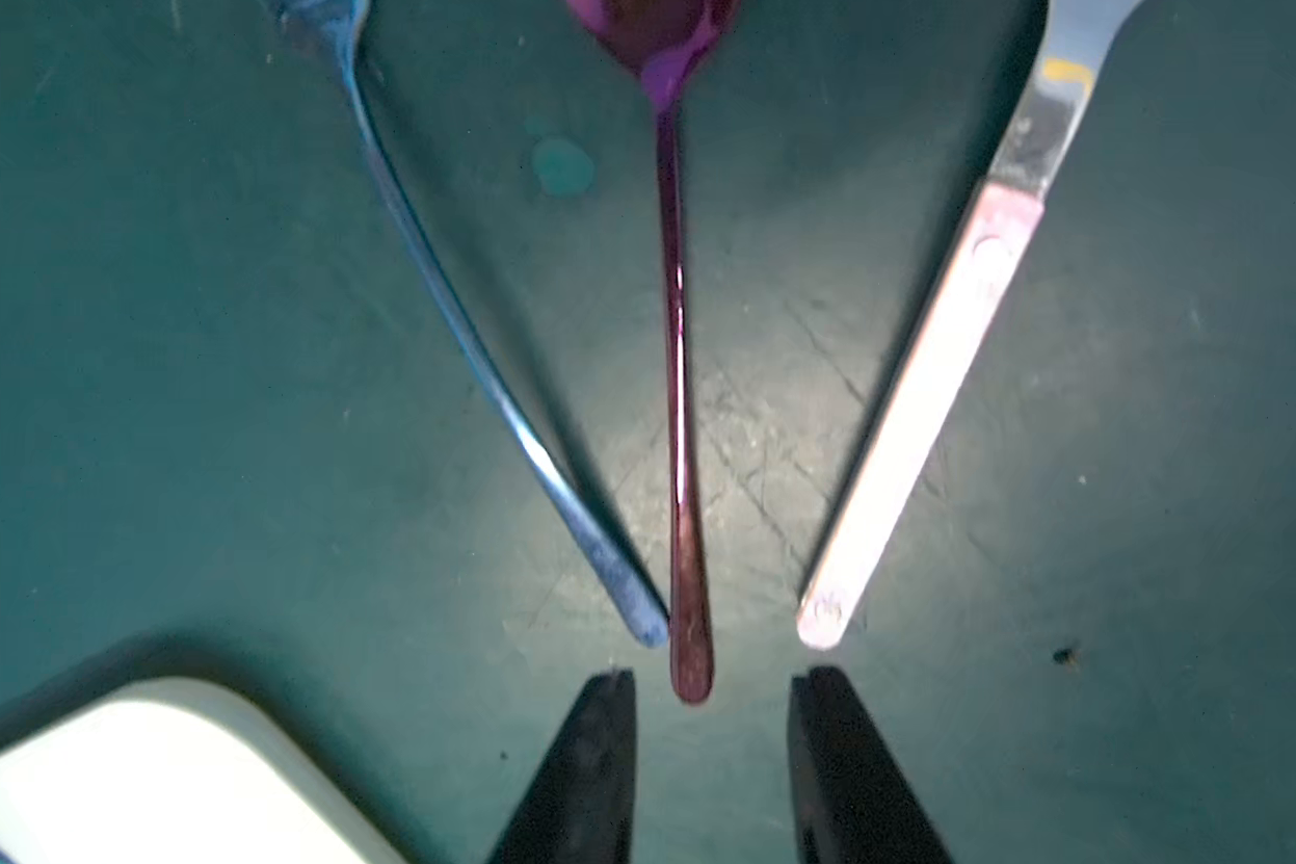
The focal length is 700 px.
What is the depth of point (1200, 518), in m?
0.16
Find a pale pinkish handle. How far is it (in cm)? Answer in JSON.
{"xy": [994, 238], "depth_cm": 13.4}
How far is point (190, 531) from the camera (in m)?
0.20
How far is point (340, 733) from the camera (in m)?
0.22
